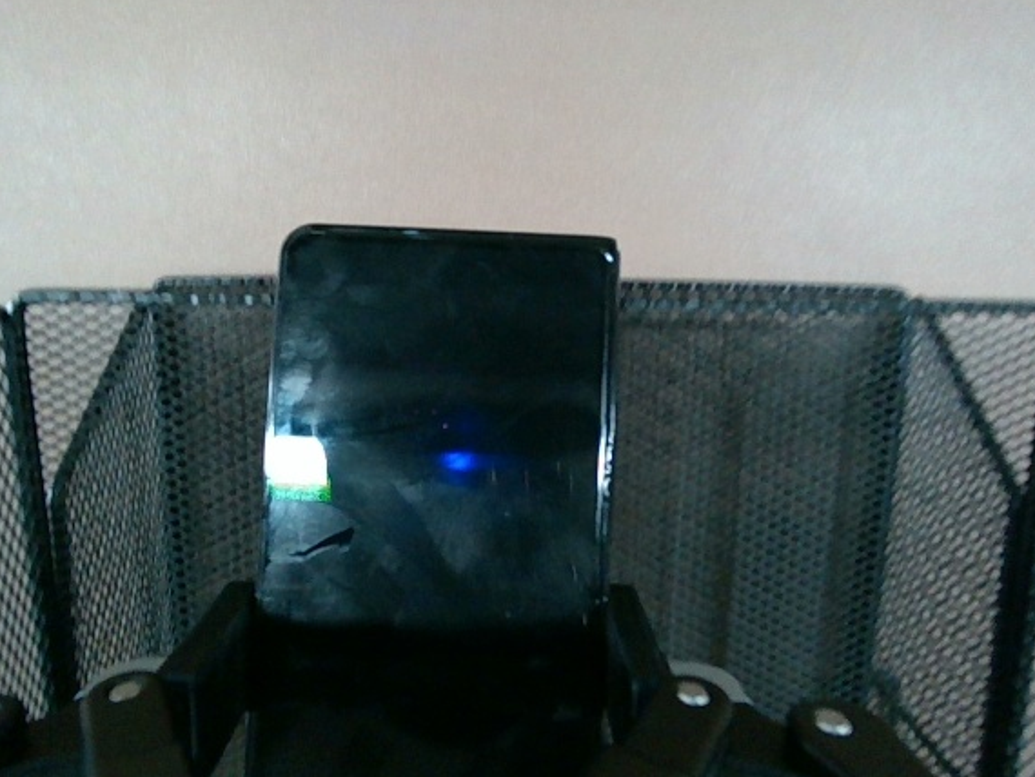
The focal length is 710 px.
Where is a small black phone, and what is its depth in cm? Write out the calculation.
Location: (438, 442)
Opposite edges: (430, 631), (448, 230)
Size in the image = √((448 - 430)² + (631 - 230)²) = 401 px
Physical size ≈ 8.2 cm
Distance = focal length · physical size / size in the image = 710 · 8.2 / 401 = 14.5 cm
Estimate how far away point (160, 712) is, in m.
0.11
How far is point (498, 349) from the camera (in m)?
0.14
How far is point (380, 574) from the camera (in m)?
0.14
